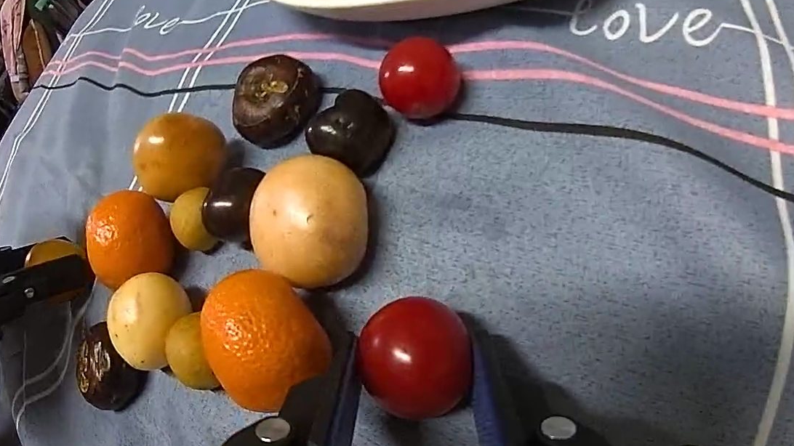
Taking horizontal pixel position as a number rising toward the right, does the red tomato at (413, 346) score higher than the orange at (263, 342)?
Yes
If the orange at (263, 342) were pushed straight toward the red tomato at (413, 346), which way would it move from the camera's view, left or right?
Right
